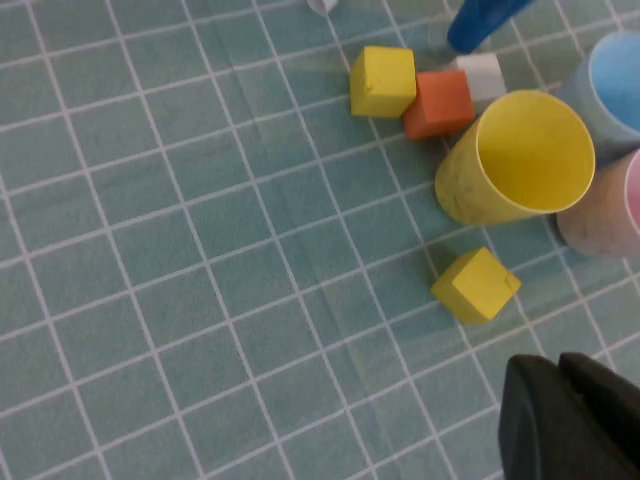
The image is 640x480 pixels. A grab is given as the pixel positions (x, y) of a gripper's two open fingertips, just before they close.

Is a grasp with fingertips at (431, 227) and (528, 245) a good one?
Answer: No

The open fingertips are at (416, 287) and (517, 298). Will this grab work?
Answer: Yes

